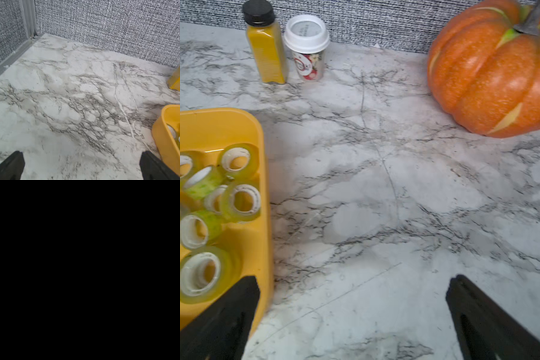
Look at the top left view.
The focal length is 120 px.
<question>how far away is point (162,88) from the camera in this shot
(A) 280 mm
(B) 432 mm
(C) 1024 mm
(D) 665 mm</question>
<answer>B</answer>
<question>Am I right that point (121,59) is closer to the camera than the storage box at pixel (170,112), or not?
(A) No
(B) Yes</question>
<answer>A</answer>
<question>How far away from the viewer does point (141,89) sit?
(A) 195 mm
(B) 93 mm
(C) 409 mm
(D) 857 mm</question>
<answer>C</answer>
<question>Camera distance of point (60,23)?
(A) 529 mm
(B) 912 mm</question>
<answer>A</answer>
